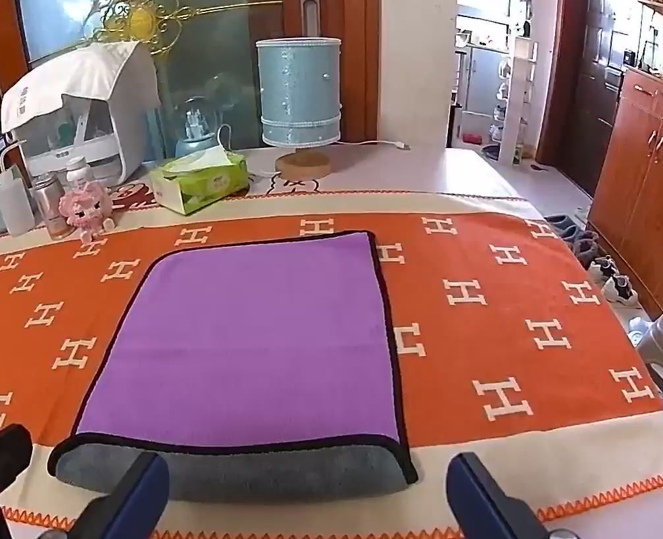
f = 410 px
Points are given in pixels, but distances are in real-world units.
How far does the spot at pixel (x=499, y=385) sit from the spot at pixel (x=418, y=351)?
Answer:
Roughly 0.086 m
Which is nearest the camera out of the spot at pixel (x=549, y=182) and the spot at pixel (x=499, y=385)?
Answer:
The spot at pixel (x=499, y=385)
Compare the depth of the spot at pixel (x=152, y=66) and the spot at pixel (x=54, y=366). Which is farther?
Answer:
The spot at pixel (x=152, y=66)
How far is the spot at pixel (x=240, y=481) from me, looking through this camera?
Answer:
Roughly 0.256 m
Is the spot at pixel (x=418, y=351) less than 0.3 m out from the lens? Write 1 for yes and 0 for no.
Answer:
0
